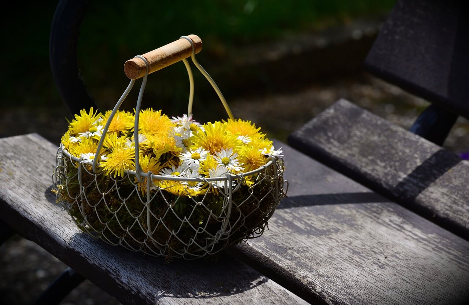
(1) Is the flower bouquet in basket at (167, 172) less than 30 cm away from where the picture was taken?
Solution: No.
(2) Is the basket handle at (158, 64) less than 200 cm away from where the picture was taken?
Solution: Yes.
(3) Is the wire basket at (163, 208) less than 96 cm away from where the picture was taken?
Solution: Yes.
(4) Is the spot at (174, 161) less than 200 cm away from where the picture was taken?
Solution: Yes.
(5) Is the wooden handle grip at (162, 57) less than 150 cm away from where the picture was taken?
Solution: Yes.
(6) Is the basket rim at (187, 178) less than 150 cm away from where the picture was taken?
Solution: Yes.
